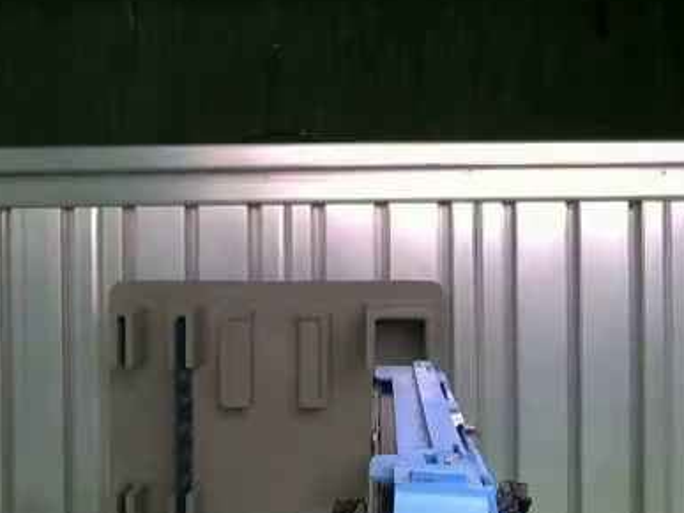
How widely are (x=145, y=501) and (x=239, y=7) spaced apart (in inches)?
40.52

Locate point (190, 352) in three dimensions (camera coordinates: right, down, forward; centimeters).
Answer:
(-8.7, 5.5, 41.2)

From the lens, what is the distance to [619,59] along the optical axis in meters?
1.223

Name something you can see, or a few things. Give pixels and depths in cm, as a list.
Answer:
- disk [423,443]: 17.0 cm

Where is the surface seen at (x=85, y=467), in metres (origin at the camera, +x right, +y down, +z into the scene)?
(-0.160, 0.132, 0.451)

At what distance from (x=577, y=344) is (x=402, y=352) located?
0.360 feet

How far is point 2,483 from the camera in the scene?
456mm

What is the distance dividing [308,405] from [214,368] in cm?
6.3

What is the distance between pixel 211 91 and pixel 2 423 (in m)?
0.926

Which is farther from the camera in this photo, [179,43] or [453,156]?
[179,43]

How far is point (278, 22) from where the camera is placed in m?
1.266

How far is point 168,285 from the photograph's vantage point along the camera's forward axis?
439mm

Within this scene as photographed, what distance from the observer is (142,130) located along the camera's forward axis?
1.303 meters

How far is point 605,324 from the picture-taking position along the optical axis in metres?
0.427

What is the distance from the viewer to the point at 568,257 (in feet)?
1.404

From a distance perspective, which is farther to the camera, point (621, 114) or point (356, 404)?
point (621, 114)

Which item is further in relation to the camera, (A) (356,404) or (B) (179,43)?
(B) (179,43)

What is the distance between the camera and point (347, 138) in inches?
50.06
